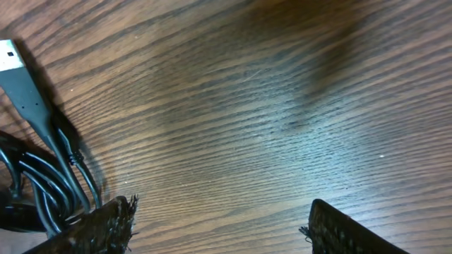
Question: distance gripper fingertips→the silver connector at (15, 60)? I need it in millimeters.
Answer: 127 millimeters

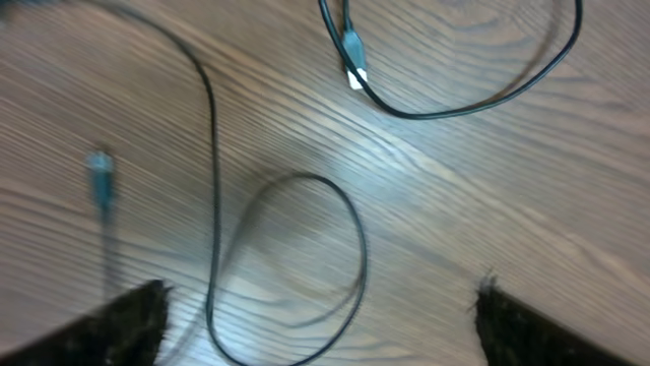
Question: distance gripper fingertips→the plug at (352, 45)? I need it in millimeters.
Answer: 207 millimeters

